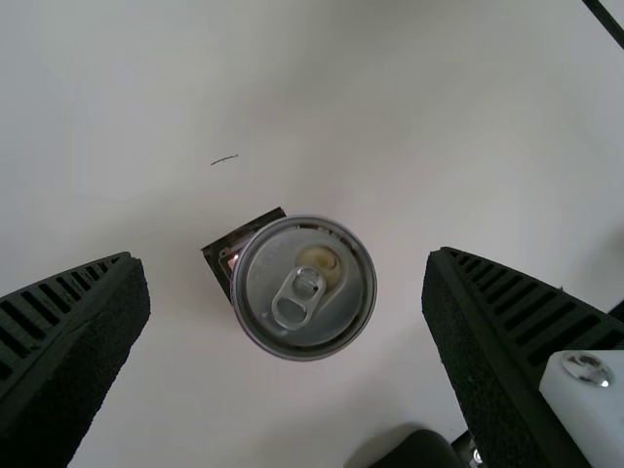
Prompt: So how far away from us is the spot at pixel [155, 315] in this picture? No need to be exact. Don't use digits.
Response: Twenty-eight centimetres.

Prompt: Please tell me whether the spot at pixel [79, 306] or the spot at pixel [198, 281] is farther from the camera.
Response: The spot at pixel [198, 281].

Prompt: If I'm looking through this camera, how far away is the spot at pixel [133, 429]? No need to be exact. Don't use digits.
Response: Twenty-six centimetres.

Prompt: Estimate depth: the spot at pixel [408, 159]. No need to be exact. Don't use digits.
Response: Thirty-three centimetres.

Prompt: Compute the depth of the spot at pixel [211, 235] in camera coordinates. No need to be exact. Don't use digits.
Response: Twenty-nine centimetres.

Prompt: From the camera, how far is the spot at pixel [184, 337]? No need to be exact. Don't use digits.
Response: Twenty-seven centimetres.

